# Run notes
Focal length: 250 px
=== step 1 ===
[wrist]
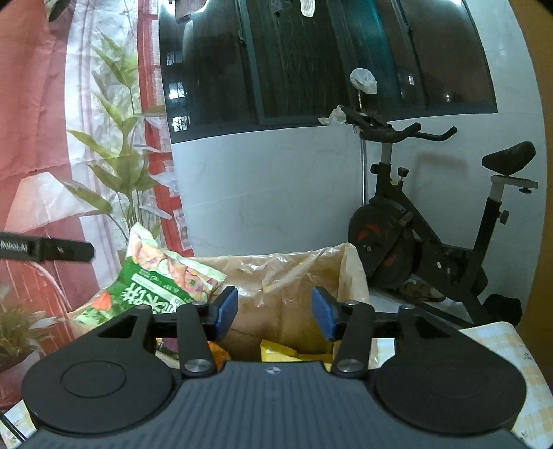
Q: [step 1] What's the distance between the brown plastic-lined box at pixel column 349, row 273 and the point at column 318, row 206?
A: 1.26 m
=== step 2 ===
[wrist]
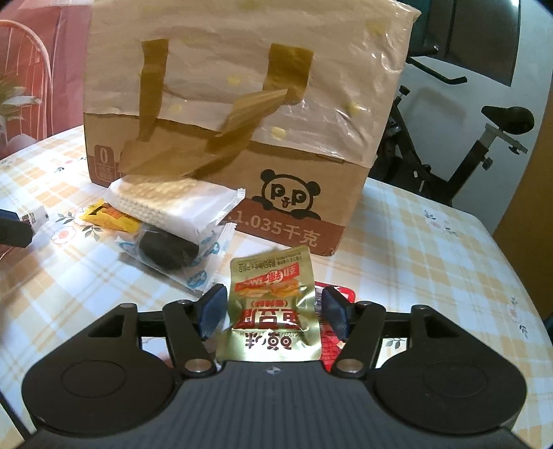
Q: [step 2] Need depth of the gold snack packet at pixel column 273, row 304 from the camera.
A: 0.13 m
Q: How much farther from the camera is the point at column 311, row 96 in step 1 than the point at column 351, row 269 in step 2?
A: 1.29 m
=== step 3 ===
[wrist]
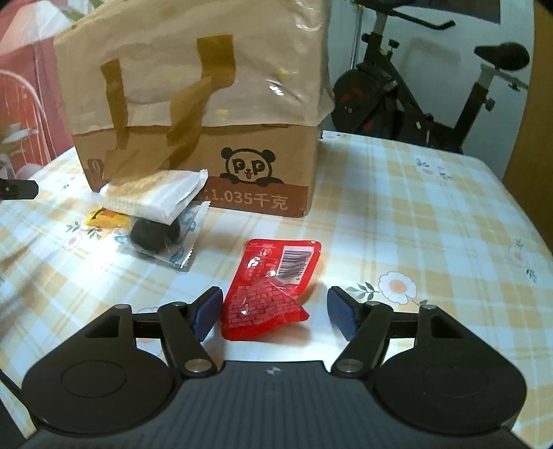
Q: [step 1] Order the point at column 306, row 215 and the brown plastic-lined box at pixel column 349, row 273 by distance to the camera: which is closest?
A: The brown plastic-lined box at pixel column 349, row 273
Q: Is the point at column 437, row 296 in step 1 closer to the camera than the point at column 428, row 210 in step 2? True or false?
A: False
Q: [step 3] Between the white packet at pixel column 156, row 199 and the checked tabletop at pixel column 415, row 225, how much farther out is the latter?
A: 0.04 m
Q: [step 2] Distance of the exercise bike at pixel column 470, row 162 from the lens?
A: 0.79 m
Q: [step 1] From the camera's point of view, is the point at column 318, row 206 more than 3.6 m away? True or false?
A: False
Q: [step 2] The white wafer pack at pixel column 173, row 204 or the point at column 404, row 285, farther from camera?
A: The point at column 404, row 285
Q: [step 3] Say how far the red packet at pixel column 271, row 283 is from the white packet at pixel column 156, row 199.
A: 0.11 m
